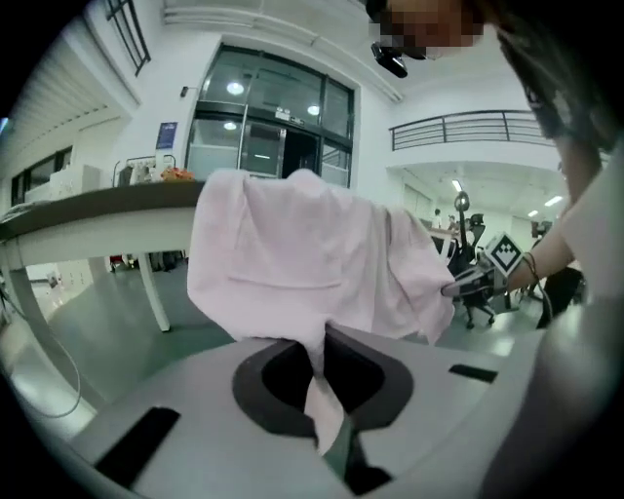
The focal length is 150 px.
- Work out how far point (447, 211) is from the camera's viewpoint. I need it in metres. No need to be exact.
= 5.4
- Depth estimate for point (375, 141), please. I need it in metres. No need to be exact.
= 3.3
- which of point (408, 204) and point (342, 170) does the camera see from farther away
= point (408, 204)
